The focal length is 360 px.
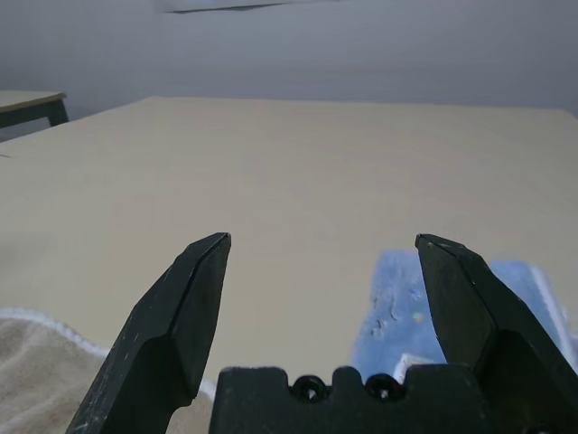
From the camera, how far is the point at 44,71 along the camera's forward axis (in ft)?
4.811

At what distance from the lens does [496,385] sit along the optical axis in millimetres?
79

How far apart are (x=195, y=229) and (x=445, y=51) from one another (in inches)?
36.20

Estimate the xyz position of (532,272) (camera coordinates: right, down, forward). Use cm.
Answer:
(18.9, 4.2, 26.5)

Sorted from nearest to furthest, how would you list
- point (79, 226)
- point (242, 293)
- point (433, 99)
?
1. point (242, 293)
2. point (79, 226)
3. point (433, 99)

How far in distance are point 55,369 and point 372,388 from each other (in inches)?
10.16

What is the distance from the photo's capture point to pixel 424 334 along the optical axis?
212 millimetres

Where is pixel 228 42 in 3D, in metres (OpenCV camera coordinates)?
(-0.176, -0.569, 1.157)

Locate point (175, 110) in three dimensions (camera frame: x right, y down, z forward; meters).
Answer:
(-0.322, -0.318, 1.065)

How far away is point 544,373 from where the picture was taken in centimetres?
6.7

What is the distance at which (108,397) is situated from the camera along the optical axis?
0.064 metres

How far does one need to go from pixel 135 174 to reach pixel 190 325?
56.6 centimetres

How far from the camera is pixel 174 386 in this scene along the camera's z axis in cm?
8.3

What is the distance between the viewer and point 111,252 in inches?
14.93

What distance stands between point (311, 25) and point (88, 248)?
94.7cm

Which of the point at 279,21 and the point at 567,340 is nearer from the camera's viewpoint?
the point at 567,340

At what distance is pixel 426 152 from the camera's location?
2.150 feet

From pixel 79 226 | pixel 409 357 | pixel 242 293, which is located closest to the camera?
pixel 409 357

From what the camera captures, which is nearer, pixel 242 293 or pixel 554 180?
pixel 242 293

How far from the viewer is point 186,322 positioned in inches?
3.31

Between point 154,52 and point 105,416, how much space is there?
142.1cm

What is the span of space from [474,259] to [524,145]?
741 mm

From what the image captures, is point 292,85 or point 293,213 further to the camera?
point 292,85
